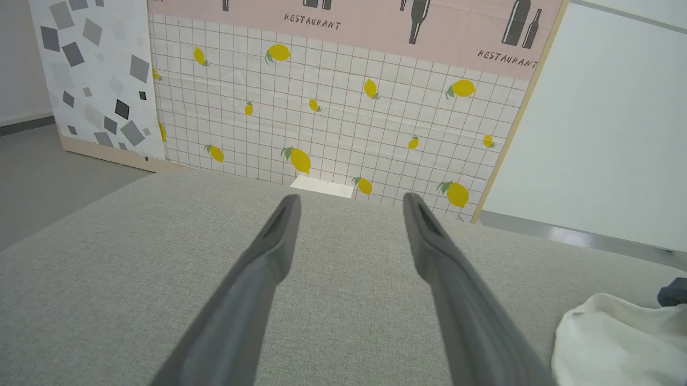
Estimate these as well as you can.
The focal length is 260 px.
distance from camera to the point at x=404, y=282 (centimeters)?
30.3 cm.

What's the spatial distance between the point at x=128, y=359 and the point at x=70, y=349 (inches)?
My estimate is 1.9 in.

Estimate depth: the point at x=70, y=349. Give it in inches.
Roughly 7.6 in.

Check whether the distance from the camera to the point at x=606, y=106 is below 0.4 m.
Nope

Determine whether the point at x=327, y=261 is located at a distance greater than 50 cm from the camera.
Nope

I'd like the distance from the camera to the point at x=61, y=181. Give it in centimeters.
The point at x=61, y=181 sits about 99.4 cm away.

